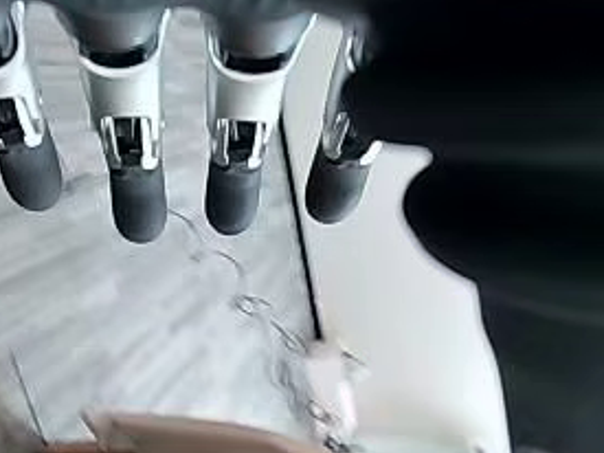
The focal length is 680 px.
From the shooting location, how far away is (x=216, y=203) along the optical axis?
184 mm

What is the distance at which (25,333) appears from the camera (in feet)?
3.412

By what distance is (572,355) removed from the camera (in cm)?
10.1

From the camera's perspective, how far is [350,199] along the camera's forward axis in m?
0.191

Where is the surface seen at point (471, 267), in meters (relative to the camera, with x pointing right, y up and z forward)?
(0.022, -0.006, 0.095)

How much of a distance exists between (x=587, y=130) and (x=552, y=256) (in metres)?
0.019

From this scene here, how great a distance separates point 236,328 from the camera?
2000mm

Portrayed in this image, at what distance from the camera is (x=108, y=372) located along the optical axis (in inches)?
49.48

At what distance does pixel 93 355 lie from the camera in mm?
1217

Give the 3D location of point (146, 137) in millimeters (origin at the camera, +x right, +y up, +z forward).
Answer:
(-36, 20, 161)

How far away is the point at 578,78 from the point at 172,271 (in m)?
1.606

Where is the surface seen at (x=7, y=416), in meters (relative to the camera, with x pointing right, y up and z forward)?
(-0.434, -0.275, 0.949)

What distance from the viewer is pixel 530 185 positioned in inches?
3.45

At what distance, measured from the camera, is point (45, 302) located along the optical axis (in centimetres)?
111.4
